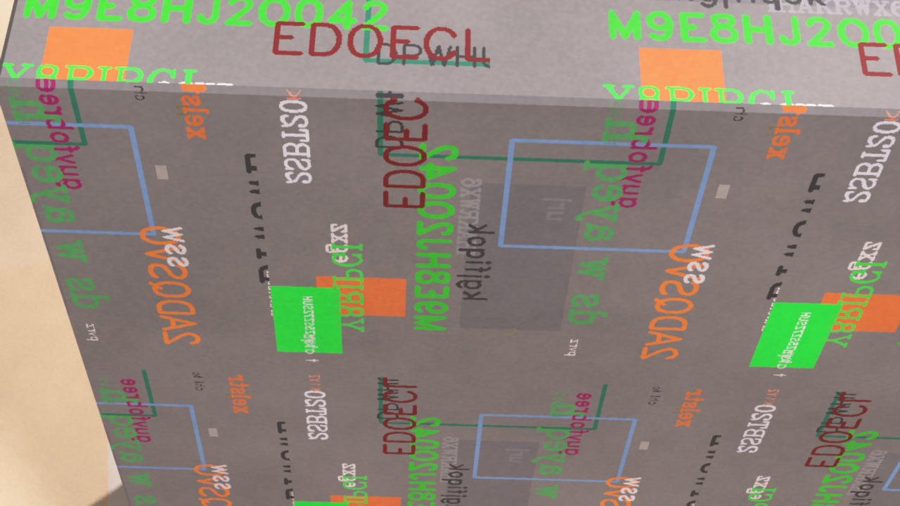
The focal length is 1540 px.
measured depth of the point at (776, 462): 28 cm
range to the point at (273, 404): 27 cm
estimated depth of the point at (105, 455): 41 cm
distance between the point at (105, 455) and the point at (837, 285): 23 cm
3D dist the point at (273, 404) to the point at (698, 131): 10 cm
